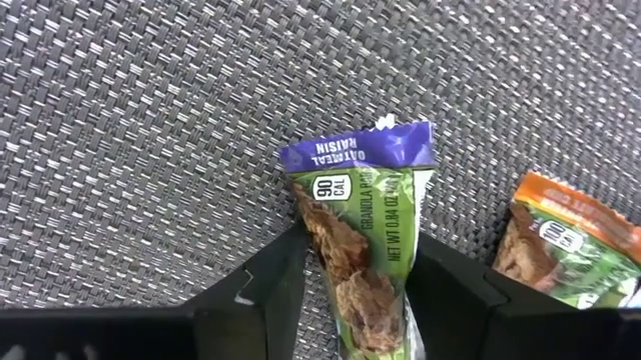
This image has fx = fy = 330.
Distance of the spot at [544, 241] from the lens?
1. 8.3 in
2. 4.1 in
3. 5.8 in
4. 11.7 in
2

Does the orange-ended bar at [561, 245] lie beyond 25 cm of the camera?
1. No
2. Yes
1

